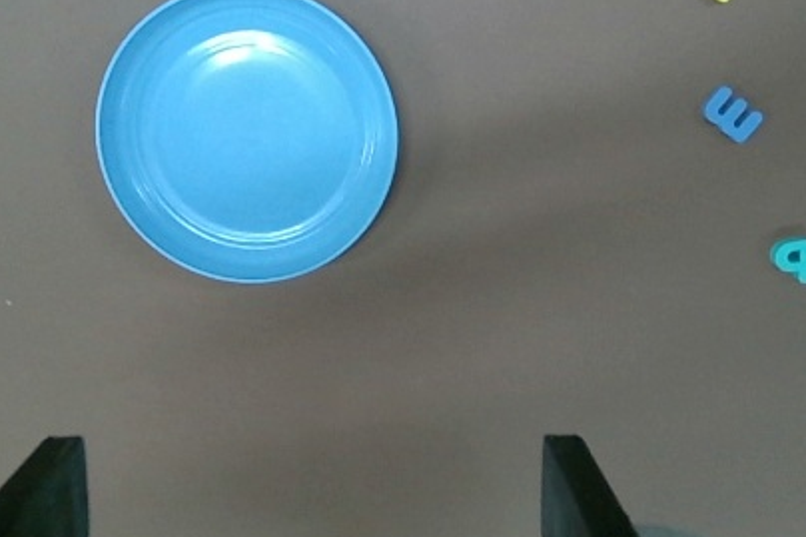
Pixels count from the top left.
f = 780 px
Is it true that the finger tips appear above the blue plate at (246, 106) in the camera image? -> No.
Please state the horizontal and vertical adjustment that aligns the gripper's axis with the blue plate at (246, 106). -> 7.0 cm to the left, then 6.7 cm up.
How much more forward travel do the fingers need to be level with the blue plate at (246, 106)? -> 36.0 cm.
